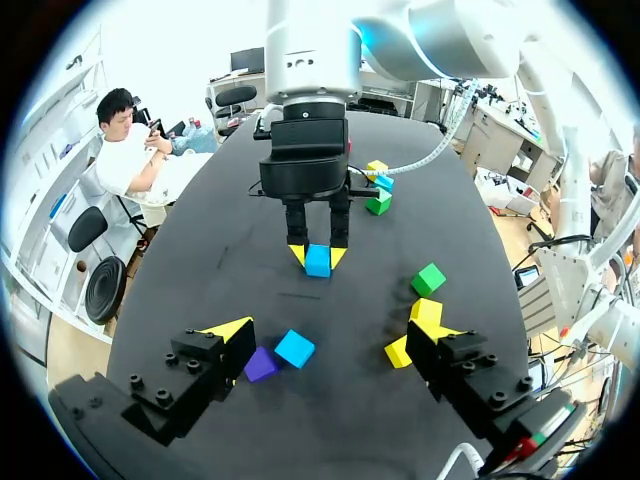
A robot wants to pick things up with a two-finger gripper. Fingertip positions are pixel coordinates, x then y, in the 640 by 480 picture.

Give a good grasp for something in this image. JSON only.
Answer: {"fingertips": [[278, 337], [318, 364]]}

